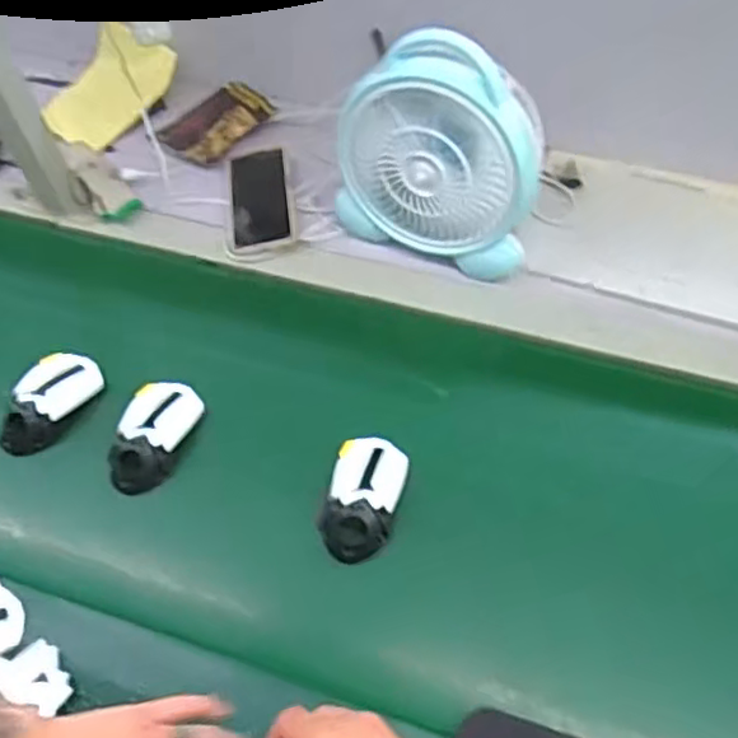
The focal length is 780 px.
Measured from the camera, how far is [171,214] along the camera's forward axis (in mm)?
1010

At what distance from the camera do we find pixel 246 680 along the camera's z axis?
0.709 metres

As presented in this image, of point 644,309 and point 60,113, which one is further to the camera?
point 60,113

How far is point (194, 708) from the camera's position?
555mm

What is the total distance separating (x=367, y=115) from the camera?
31.22 inches

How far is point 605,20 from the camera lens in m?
1.594

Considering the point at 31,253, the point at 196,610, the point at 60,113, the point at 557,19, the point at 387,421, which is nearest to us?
the point at 196,610

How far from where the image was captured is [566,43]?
1.688 m

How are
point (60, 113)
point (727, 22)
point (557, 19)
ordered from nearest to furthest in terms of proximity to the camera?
point (60, 113) → point (727, 22) → point (557, 19)

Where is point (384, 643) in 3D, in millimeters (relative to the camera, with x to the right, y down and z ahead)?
(15, 259, 737)

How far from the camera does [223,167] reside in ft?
3.324

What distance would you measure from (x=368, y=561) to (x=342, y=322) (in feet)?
0.816

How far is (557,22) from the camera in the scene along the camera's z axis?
5.453ft

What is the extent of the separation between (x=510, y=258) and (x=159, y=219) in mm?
458

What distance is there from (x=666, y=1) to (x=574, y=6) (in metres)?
0.224

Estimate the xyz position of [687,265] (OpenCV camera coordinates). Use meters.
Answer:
(0.374, -0.122, 0.914)

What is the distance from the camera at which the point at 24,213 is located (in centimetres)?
99.4

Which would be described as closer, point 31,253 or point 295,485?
point 295,485

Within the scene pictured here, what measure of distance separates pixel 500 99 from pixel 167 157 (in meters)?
0.478

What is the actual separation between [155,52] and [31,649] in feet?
2.475

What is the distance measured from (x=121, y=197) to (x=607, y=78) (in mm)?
1137

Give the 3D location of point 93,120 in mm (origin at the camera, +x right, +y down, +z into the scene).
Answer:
(-374, -338, 1059)

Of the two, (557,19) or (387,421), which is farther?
(557,19)
